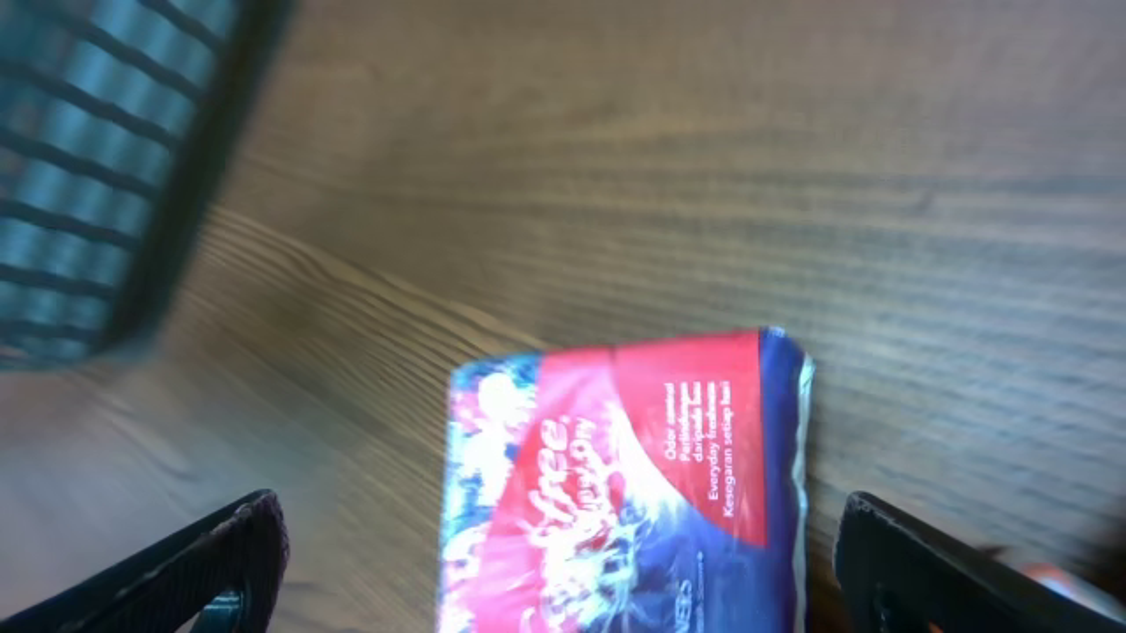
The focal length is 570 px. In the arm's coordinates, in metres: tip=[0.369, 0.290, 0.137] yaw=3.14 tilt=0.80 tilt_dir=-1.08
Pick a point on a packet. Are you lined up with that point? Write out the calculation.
Packet: pixel (627, 475)
Where the gripper would land if lowered straight down: (680, 497)
Error right in the image: about -0.016 m
Error up in the image: about 0.006 m
Image right, in the arm's axes = (cos(yaw), sin(yaw)) = (cos(3.14), sin(3.14)) = (-1.000, 0.002)
Image up, in the arm's axes = (-sin(yaw), cos(yaw)) = (-0.002, -1.000)
Move = error right * image right + error up * image up = -0.016 * (-1.000, 0.002) + 0.006 * (-0.002, -1.000) = (0.016, -0.006) m
New position = tip + move = (0.369, 0.290) + (0.016, -0.006) = (0.385, 0.284) m
Distance to move = sqrt(0.016^2 + (-0.006)^2) = 0.017 m
Lined up (within 0.02 m)? 0.017 < 0.02, so yes
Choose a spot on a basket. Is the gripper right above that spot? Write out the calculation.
Basket: pixel (106, 159)
Where the gripper would land if lowered straight down: (680, 497)
Error right in the image: about -0.341 m
Error up in the image: about 0.185 m
Image right, in the arm's axes = (cos(yaw), sin(yaw)) = (cos(3.14), sin(3.14)) = (-1.000, 0.002)
Image up, in the arm's axes = (-sin(yaw), cos(yaw)) = (-0.002, -1.000)
Move = error right * image right + error up * image up = -0.341 * (-1.000, 0.002) + 0.185 * (-0.002, -1.000) = (0.341, -0.186) m
New position = tip + move = (0.369, 0.290) + (0.341, -0.186) = (0.710, 0.104) m
Distance to move = sqrt(0.341^2 + (-0.186)^2) = 0.388 m
Lined up (within 0.02 m)? 0.388 >= 0.02, so no
